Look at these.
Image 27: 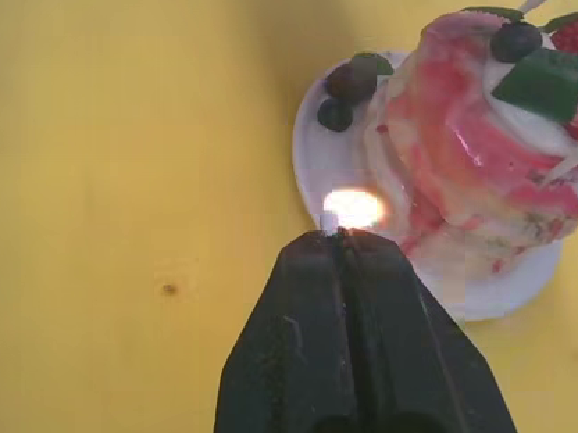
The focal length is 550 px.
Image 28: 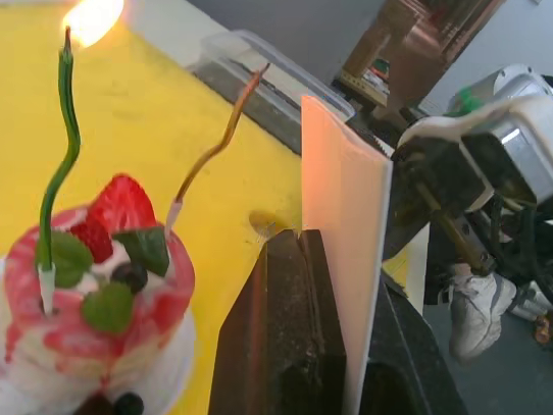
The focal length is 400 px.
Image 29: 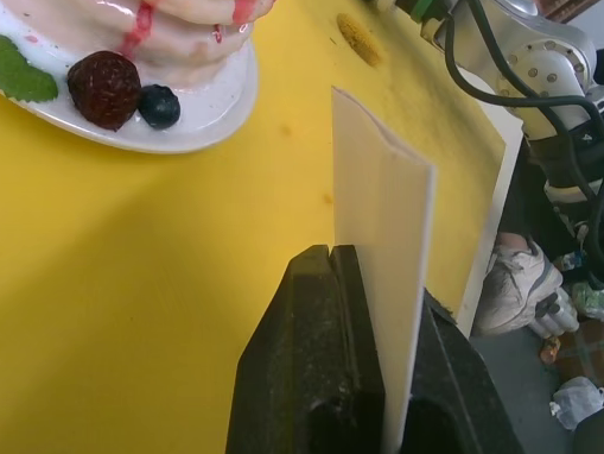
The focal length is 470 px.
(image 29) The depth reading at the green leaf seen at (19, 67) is 111 mm.
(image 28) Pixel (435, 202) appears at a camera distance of 233 mm.
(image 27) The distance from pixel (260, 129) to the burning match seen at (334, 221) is 126 mm.
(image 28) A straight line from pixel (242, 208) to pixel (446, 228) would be 190 mm long.
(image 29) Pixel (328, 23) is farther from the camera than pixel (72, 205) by 144 mm.
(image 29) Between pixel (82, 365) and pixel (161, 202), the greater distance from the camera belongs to pixel (161, 202).
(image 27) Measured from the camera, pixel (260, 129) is 224 mm away.
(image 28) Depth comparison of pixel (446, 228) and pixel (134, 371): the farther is pixel (446, 228).
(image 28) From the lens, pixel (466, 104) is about 255 mm away.
